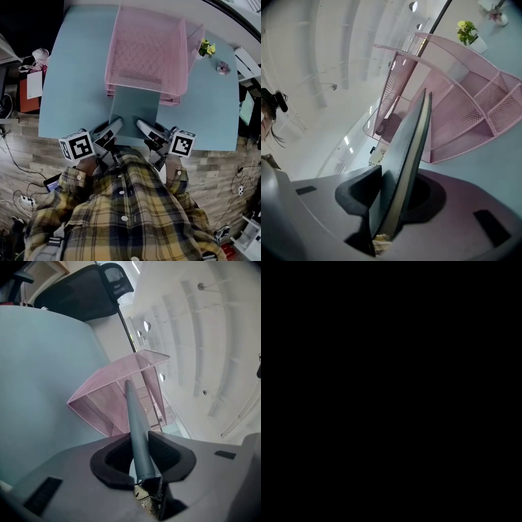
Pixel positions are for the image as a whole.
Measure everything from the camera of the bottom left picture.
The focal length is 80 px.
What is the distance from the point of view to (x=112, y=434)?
316mm

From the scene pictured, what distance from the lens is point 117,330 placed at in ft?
1.749

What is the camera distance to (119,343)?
590 mm

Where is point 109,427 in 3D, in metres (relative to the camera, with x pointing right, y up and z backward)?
(-0.097, -0.159, -0.324)

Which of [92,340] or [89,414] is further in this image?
[92,340]

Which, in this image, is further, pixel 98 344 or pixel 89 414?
pixel 98 344

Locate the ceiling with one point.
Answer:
(219,337)

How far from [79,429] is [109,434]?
139 mm

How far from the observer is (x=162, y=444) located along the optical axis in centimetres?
6.9

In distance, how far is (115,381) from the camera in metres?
0.154

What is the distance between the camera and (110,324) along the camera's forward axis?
1.654 ft

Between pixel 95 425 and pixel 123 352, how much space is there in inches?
23.51

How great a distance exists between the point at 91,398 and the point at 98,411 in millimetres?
141

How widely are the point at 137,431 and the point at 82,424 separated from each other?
200 millimetres

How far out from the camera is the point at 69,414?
182 millimetres

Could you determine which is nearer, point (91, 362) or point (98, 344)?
point (91, 362)

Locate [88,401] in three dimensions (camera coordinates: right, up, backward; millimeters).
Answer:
(-155, -36, -269)

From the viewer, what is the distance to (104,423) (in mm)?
304
